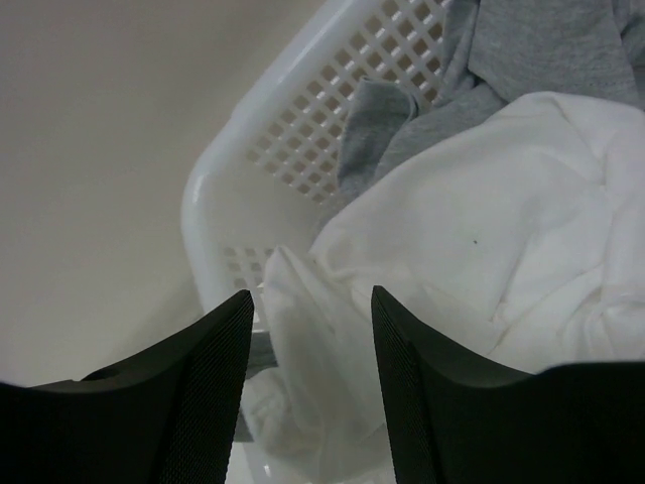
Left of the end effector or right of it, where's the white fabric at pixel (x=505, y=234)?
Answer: I'm going with right.
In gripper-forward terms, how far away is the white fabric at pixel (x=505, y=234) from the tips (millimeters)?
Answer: 31 mm.
